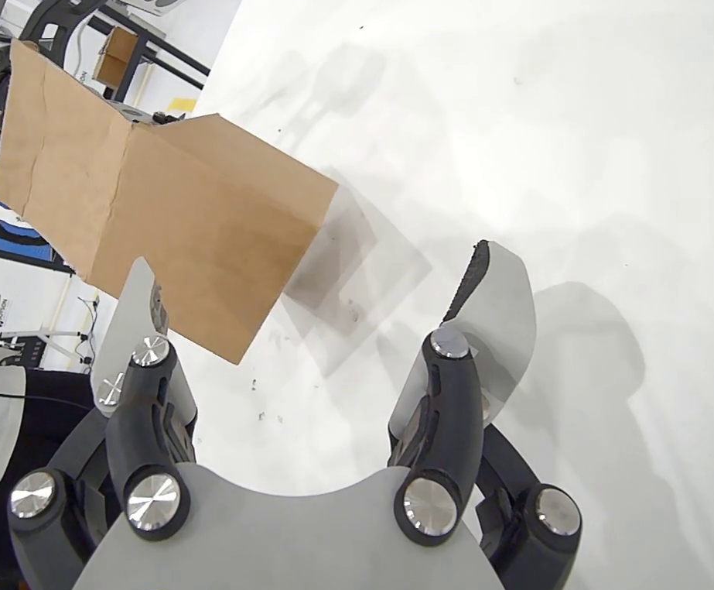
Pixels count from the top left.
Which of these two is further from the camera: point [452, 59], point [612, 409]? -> Point [452, 59]
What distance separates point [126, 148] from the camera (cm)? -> 13.0cm
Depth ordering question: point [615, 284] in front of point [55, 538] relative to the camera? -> No
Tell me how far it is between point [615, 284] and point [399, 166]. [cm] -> 11.3cm
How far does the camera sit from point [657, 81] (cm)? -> 12.3cm
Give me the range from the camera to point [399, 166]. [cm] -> 19.5cm
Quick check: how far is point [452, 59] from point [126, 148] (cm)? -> 16.4cm
